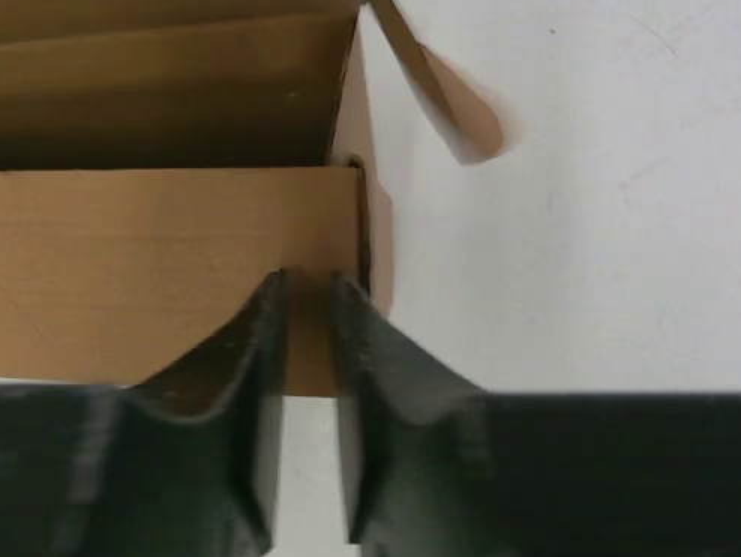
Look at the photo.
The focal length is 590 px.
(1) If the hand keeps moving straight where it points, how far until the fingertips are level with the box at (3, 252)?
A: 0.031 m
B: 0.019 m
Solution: B
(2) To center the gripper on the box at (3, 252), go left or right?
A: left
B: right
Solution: A
